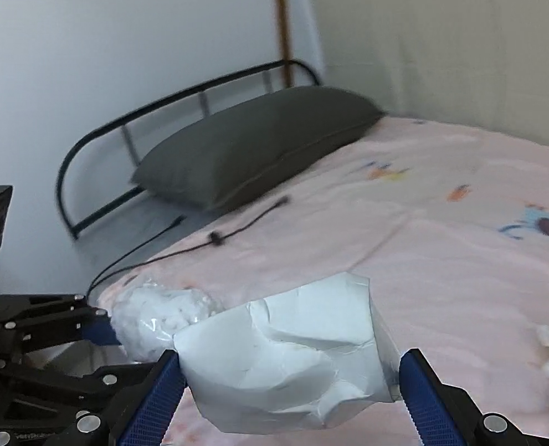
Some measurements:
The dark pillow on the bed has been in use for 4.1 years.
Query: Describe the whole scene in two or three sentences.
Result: A black robotic gripper holds a crumpled white object in front of a bed with a pale pink, patterned sheet. A dark grey pillow rests against a black metal bed frame, and a black cable lies across the bed. A crinkled, clear plastic item can be seen beside the gripper's left finger.
Query: I want the one farther from the camera, the metal headboard @ [128, 141] or the spot at pixel [294, 0]. Reply in plain English.
Result: It would be the spot at pixel [294, 0].
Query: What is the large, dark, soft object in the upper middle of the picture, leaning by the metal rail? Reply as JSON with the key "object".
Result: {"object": "pillow"}
Query: Camera distance of the grey pillow @ [261, 136]? Measure in cm. Reply in plain English.
Result: 65.7 cm.
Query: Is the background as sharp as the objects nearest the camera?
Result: No, the background looks softer and blurrier than the nearest objects.
Query: Distance of the spot at pixel [307, 414] from the lens? Measure in cm. Reply in plain English.
Result: 10.3 cm, roughly.
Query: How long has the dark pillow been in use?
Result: The dark pillow has been in use for 4.1 years.
